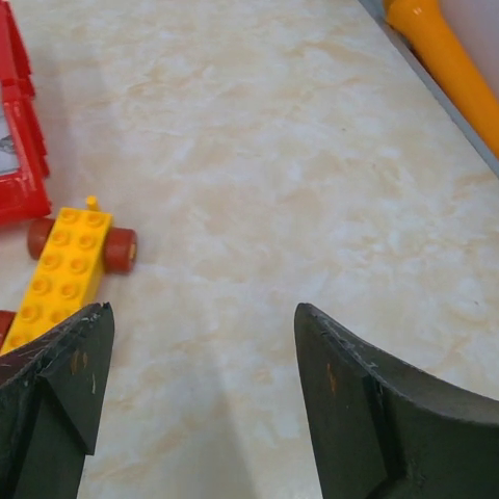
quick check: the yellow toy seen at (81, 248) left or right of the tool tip Left
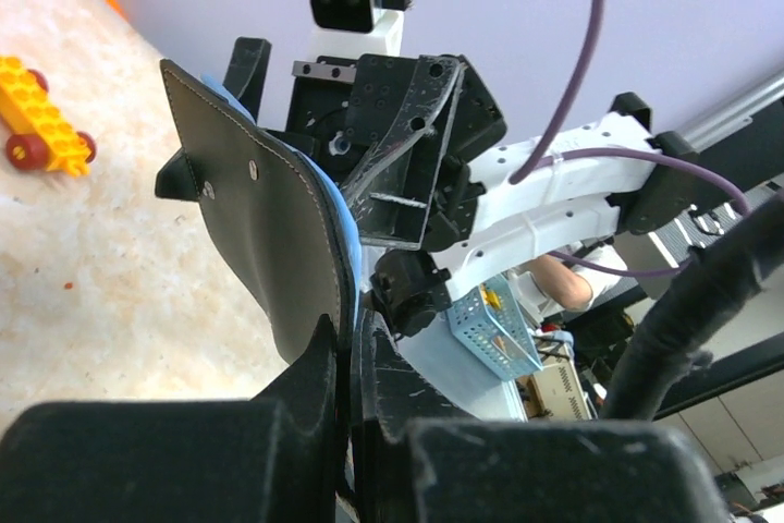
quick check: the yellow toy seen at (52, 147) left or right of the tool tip Left
